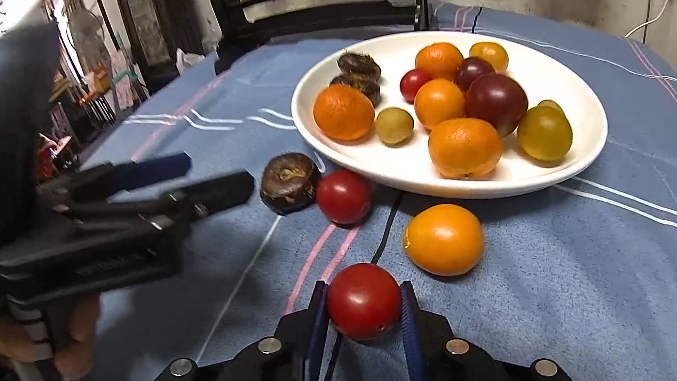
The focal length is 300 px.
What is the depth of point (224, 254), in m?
0.176
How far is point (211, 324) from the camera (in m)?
0.145
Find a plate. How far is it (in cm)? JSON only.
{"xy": [586, 161], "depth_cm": 13.4}
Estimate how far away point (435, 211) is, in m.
0.137
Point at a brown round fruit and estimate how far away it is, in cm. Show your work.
Position in the image: (289, 183)
Endpoints: (282, 215), (296, 152)
Apparent span = sqrt((296 - 282)^2 + (215 - 152)^2) = 65 px
Actual span ≈ 4.3 cm
Depth = focal length * actual span / apparent span = 300 * 4.3 / 65 = 19.8 cm
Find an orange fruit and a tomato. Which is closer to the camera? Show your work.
Orange fruit: pixel (444, 240), depth ≈ 13.0 cm
Tomato: pixel (363, 300), depth ≈ 10.7 cm
Comparison: 10.7 < 13.0
Answer: tomato
